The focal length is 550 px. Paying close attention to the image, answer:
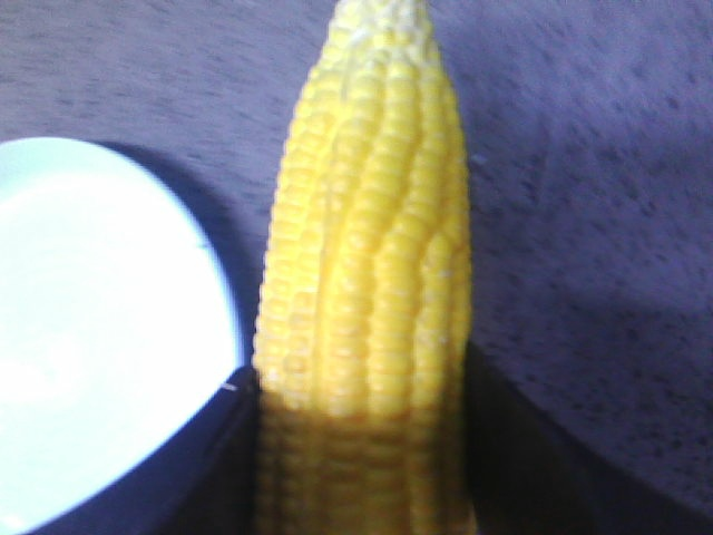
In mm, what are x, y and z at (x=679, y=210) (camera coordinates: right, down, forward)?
(102, -14, 173)

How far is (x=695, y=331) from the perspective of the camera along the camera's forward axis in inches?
6.54

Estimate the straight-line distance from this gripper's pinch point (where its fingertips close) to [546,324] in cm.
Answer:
8.6

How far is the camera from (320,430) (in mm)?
98

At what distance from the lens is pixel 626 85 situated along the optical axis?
18.3cm

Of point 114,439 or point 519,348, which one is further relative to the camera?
point 114,439

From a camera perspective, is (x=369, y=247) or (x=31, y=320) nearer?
(x=369, y=247)

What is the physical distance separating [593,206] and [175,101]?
168 millimetres

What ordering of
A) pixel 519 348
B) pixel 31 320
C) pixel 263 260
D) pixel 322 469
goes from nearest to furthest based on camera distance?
pixel 322 469 < pixel 519 348 < pixel 263 260 < pixel 31 320

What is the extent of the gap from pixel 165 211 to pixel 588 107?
0.16 meters

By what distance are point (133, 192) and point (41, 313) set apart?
0.218ft

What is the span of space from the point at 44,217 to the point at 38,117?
5.0cm

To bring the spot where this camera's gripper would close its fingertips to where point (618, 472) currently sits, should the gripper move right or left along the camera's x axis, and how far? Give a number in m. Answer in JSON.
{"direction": "right", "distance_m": 0.032}

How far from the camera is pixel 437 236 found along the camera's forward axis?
10.6 cm

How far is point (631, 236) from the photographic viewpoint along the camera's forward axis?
175 mm

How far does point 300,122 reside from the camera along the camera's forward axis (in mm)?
121

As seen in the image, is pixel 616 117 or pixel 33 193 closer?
pixel 616 117

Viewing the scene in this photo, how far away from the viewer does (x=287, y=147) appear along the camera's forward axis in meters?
0.12

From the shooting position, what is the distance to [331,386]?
99 mm

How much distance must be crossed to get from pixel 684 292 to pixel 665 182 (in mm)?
35

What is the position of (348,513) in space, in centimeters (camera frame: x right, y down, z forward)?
(-0.1, 4.3, 9.3)

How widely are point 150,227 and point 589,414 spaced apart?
0.558ft

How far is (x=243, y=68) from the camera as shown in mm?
224

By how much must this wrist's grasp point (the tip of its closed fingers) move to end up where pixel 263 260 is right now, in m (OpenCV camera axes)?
(-0.037, -0.030, 0.089)

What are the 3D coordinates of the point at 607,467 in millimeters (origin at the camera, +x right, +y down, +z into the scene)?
(34, 29, 75)

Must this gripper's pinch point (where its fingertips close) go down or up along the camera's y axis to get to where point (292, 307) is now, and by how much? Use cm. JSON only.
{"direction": "up", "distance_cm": 2.2}

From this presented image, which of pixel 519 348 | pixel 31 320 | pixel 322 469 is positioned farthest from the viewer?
pixel 31 320
